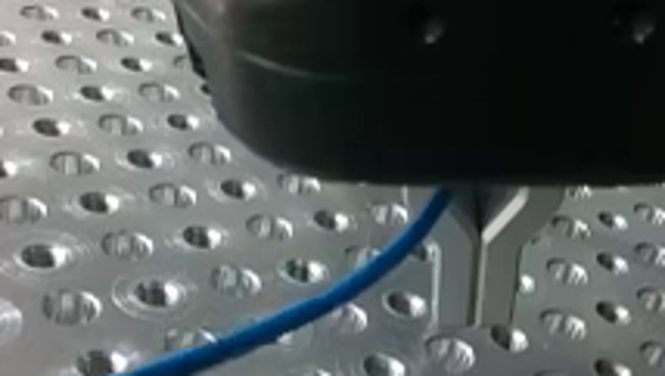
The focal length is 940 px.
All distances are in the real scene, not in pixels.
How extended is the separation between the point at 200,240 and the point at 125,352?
3.7 centimetres

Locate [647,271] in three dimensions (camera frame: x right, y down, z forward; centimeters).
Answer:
(6.9, 1.8, 20.3)

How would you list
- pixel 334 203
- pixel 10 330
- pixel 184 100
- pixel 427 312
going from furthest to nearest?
1. pixel 184 100
2. pixel 334 203
3. pixel 427 312
4. pixel 10 330

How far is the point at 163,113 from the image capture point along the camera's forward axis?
21.6 cm

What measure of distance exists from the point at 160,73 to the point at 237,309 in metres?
0.090

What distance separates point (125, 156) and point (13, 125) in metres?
0.023

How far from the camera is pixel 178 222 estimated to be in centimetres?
17.9

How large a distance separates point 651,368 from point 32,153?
126 millimetres

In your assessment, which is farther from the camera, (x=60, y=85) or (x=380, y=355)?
(x=60, y=85)

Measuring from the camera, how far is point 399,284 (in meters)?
0.177

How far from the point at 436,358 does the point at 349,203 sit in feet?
0.159

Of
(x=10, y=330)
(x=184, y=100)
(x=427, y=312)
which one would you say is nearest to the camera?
(x=10, y=330)

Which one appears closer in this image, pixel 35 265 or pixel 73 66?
pixel 35 265

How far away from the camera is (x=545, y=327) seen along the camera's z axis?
17.6 cm

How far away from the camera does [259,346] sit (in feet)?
0.500

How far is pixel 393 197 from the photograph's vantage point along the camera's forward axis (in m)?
0.205

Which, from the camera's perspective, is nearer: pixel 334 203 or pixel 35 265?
pixel 35 265

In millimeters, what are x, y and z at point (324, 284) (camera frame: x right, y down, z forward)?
(-1, 18, 173)

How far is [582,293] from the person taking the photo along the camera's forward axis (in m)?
0.188

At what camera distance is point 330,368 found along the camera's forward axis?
0.153 meters

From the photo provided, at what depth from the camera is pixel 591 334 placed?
0.177 m

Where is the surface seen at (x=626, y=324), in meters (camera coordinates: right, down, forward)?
(0.058, 0.027, 0.182)
